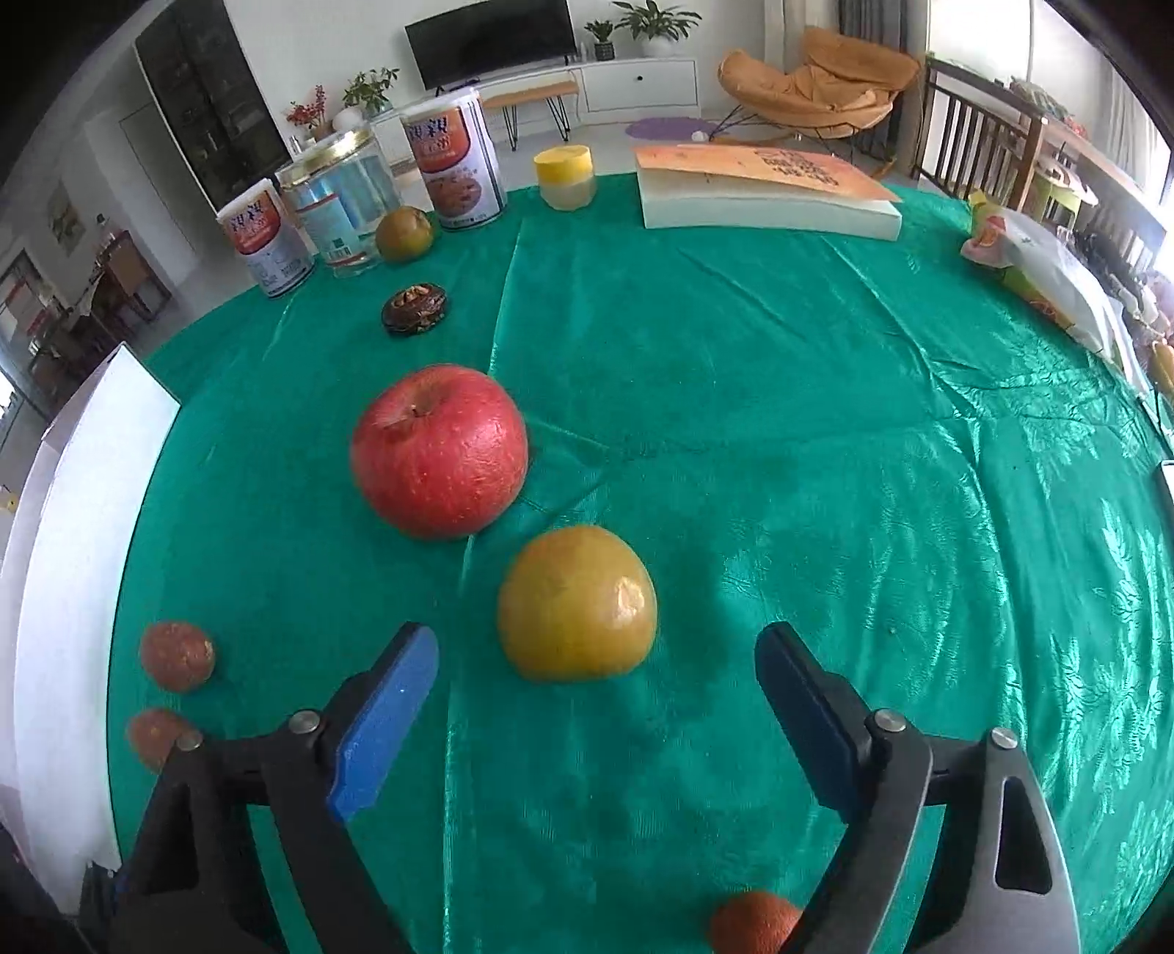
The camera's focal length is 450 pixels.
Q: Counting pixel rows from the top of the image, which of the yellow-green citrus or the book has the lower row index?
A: the book
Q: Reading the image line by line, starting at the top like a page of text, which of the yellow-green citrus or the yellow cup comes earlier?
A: the yellow cup
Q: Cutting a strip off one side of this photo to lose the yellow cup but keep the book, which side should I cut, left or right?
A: left
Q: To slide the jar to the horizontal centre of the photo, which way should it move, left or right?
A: right
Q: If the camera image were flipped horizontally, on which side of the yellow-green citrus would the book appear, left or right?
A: left
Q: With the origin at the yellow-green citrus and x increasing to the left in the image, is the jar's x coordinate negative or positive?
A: positive
